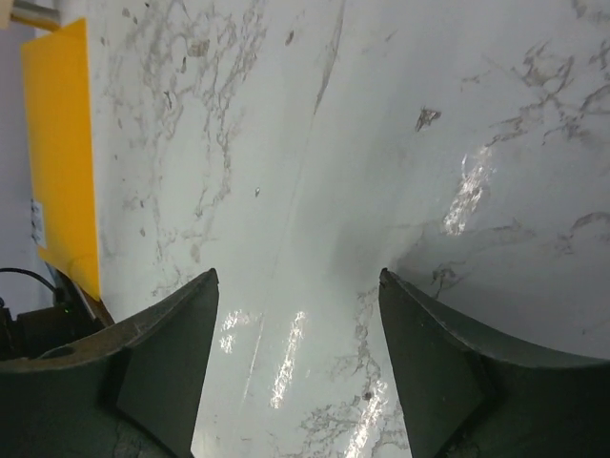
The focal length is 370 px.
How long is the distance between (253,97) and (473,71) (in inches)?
4.62

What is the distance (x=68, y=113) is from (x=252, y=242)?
36.4 cm

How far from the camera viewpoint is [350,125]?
15.8cm

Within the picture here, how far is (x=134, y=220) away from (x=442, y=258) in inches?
11.36

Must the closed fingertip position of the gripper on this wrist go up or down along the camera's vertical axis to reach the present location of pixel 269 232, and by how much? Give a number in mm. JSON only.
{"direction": "up", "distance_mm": 19}

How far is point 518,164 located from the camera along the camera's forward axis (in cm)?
11.4

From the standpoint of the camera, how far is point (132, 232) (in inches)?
13.59

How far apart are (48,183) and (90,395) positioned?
1.839ft

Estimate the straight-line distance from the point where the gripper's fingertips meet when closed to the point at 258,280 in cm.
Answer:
7.0

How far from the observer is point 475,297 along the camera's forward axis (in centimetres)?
12.8

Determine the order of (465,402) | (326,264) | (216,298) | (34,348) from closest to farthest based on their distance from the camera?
1. (465,402)
2. (216,298)
3. (326,264)
4. (34,348)

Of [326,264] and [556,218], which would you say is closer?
[556,218]

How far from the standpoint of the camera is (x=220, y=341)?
9.92 inches

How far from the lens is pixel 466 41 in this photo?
12.1cm

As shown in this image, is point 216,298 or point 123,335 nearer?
point 123,335

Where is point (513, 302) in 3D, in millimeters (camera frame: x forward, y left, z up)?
(119, -68, -24)

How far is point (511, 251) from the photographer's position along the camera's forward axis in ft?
0.388

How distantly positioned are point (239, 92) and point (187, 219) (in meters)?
0.103

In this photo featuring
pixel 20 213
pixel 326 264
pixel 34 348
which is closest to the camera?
pixel 326 264

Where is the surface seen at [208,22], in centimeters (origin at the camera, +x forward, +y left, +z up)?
(22.5, 5.8, 12.6)

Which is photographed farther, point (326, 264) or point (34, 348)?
point (34, 348)

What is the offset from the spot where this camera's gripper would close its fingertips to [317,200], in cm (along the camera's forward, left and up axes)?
(2.6, -0.9, 3.4)

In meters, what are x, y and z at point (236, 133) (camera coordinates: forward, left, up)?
(0.215, 0.038, 0.056)

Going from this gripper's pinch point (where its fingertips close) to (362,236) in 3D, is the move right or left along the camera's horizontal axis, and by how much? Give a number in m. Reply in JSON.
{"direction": "right", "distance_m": 0.027}

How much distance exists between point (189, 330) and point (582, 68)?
0.438 ft

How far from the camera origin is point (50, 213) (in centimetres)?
52.1

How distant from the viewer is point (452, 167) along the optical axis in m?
0.129
